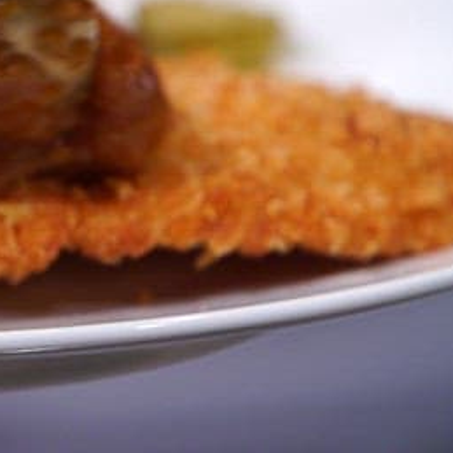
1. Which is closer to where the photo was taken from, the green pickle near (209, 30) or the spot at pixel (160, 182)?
spot at pixel (160, 182)
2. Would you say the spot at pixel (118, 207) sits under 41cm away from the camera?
yes
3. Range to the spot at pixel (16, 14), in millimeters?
276
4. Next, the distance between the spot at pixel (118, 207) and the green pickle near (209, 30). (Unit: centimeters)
13.4
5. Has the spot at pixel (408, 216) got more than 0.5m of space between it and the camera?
no
